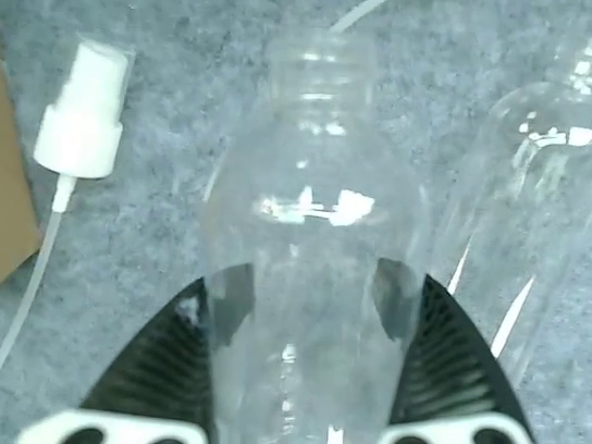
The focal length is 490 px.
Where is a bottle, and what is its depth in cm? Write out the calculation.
Location: (541, 167)
Endpoints: (462, 165), (589, 224)
Apparent size = √((589 − 462)² + (224 − 165)²) = 140 px
Real size ≈ 5.2 cm
Distance = focal length × real size / apparent size = 490 × 5.2 / 140 = 18.2 cm
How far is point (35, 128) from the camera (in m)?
0.164
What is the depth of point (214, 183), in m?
0.168
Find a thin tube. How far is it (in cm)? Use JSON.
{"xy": [54, 221], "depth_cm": 17.3}
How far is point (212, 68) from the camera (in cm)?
16.0
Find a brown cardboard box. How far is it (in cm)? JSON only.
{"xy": [7, 236], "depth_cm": 15.9}
